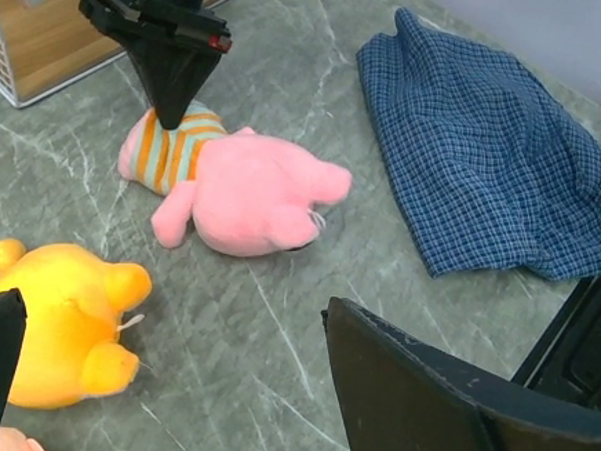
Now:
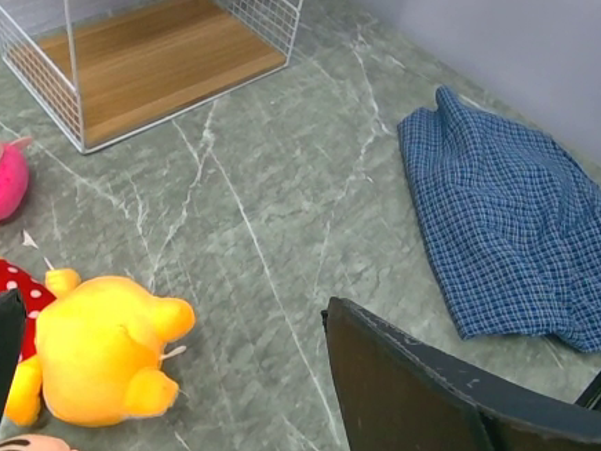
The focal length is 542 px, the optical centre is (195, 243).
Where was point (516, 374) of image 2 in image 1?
[486, 308]
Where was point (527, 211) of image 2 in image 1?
[493, 139]
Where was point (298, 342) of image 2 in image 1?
[264, 296]
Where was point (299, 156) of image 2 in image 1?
[254, 94]
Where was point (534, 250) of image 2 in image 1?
[501, 179]
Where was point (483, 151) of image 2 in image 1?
[446, 76]
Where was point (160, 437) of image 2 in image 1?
[125, 410]
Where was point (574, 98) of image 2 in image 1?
[536, 13]
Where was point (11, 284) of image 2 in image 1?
out of view
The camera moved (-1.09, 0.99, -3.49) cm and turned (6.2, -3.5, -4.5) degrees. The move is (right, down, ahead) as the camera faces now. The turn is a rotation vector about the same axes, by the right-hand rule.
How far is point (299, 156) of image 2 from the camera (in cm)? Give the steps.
In image 1: (254, 94)
Lens distortion: small
With the camera's turn undone = (254, 94) rotated by (-6.2, 3.5, 4.5) degrees = (295, 161)
Disparity in y = 161 − 156 = 5 px, too small to triangulate
Depth by eye ≈ 60.6 cm
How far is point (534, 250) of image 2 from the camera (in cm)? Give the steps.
In image 1: (501, 179)
Lens distortion: small
With the camera's turn undone = (501, 179) rotated by (-6.2, 3.5, 4.5) degrees = (547, 263)
Disparity in x = 547 − 534 = 13 px
Pixels from centre = 547 − 195 = 352 px
Depth = (focal length × move right − pixels from centre × move ahead) / disparity = (542 × (-1.09) − 352 × (-3.49)) / 13 = (-590.78 − (-1228.48)) / 13 = 637.7 / 13 = 49.1 cm
